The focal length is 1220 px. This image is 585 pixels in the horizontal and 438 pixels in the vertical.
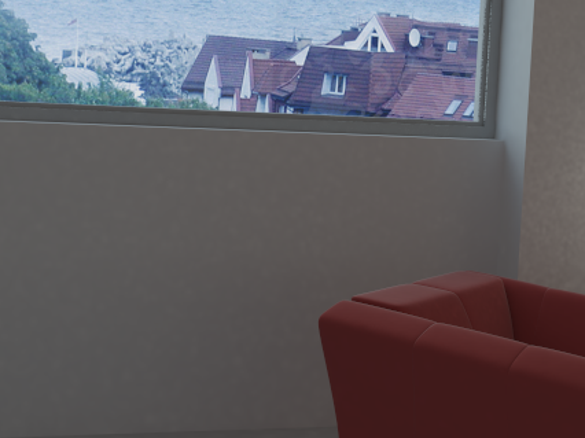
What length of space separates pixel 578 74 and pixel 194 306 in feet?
5.99

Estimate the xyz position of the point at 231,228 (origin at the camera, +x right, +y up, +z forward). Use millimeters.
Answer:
(-242, -36, 4865)

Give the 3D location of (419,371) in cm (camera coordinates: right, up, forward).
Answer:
(37, -45, 363)

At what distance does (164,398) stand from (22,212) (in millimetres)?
926

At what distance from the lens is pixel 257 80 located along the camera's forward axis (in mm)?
4943

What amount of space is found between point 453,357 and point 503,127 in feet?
5.99

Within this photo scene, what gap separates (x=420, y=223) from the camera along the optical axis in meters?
5.08

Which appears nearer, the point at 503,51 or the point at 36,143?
the point at 36,143

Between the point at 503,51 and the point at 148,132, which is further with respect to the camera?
the point at 503,51

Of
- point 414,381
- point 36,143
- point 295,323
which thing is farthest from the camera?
point 295,323

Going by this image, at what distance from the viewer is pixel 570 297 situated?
4.37 meters

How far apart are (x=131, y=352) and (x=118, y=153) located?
780mm

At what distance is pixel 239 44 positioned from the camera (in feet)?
16.1

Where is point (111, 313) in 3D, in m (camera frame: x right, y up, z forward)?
(-0.70, -0.36, 4.78)

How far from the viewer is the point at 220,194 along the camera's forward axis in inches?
190

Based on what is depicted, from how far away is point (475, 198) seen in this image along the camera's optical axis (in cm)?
513

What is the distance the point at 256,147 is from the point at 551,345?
1.38 metres

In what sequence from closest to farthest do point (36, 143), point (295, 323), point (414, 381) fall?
1. point (414, 381)
2. point (36, 143)
3. point (295, 323)

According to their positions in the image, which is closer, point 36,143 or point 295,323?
point 36,143

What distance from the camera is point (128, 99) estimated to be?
4816 mm

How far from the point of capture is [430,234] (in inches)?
201

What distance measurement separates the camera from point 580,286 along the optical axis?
200 inches

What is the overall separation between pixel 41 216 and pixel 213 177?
26.6 inches
